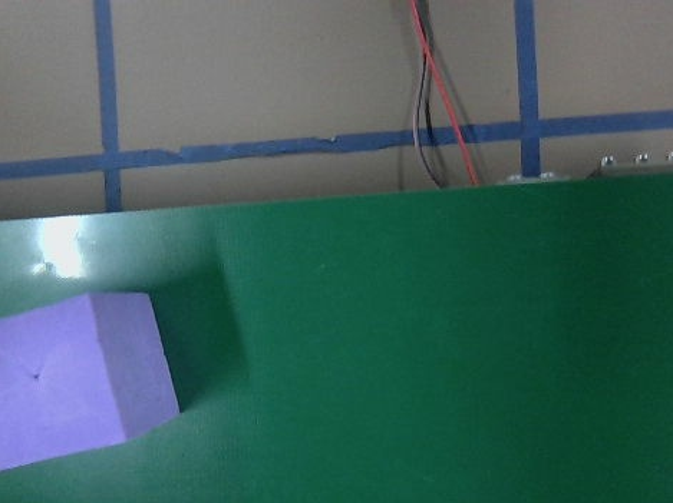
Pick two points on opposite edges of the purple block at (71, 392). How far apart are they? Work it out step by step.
Actual size: about 6.1 cm
Edges: (51, 304), (85, 450)
Size in pixels = sqrt((85 - 51)^2 + (450 - 304)^2) = 150 px
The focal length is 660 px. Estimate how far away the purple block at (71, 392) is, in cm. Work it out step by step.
Distance = focal length * actual size / size in pixels = 660 * 6.1 / 150 = 26.8 cm
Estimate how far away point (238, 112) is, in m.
0.37
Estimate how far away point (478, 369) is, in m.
0.30
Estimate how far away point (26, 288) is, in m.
0.32
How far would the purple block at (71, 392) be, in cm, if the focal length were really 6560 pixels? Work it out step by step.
Distance = focal length * actual size / size in pixels = 6560 * 6.1 / 150 = 266.8 cm
